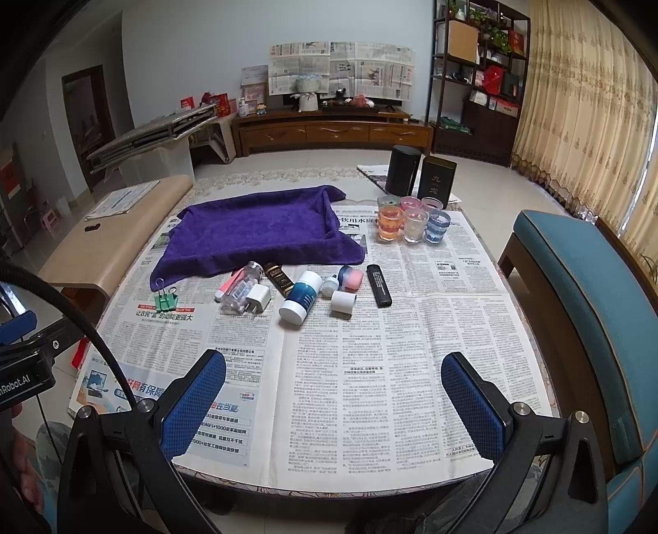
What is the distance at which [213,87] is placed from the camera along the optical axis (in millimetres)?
1784

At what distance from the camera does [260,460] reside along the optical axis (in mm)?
216

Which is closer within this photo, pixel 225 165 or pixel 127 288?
pixel 127 288

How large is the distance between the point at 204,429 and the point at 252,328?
155mm

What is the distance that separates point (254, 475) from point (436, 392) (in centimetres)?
23.2

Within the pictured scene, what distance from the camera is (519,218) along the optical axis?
74.8 centimetres

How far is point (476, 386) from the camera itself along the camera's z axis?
7.5 cm

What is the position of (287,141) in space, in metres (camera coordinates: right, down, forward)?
(-0.417, -1.249, 2.002)

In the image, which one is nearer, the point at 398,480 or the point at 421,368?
the point at 398,480

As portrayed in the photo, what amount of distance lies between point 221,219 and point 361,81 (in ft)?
6.749

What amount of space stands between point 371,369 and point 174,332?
11.52 inches

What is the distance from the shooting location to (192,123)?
4.080 feet

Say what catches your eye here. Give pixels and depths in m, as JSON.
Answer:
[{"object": "green binder clip", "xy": [166, 302], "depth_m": 0.352}, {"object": "white cap", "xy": [343, 303], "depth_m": 0.341}, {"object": "black bar", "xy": [378, 285], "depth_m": 0.380}, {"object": "white charger", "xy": [258, 297], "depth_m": 0.346}, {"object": "blue-and-white bottle", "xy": [300, 297], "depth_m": 0.335}, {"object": "brown tube", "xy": [279, 278], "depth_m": 0.390}]

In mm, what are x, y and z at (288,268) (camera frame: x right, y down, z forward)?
(-77, -21, 420)

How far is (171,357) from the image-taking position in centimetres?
29.7

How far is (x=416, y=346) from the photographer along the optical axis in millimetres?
317

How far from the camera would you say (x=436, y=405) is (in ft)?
0.848

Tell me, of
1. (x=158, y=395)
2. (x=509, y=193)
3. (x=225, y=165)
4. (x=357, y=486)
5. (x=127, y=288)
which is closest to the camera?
(x=357, y=486)
